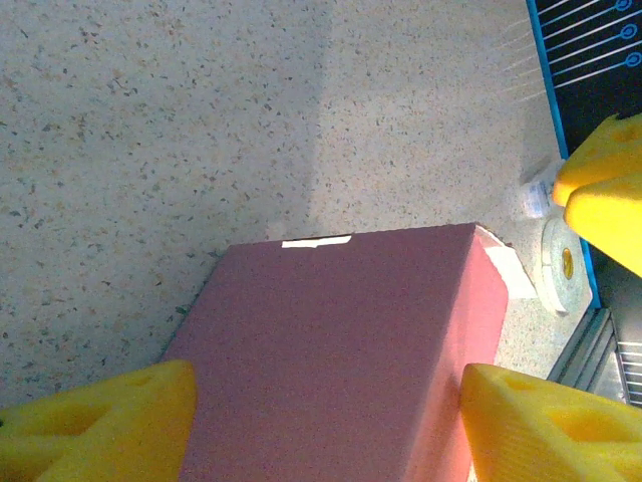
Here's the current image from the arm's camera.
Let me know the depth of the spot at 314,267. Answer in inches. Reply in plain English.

It's 5.4 inches away.

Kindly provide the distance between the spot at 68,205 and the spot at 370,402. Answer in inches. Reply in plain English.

roughly 5.6 inches

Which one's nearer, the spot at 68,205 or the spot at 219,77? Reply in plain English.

The spot at 68,205, by the look of it.

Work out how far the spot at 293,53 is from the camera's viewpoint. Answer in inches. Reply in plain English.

Maybe 9.6 inches.

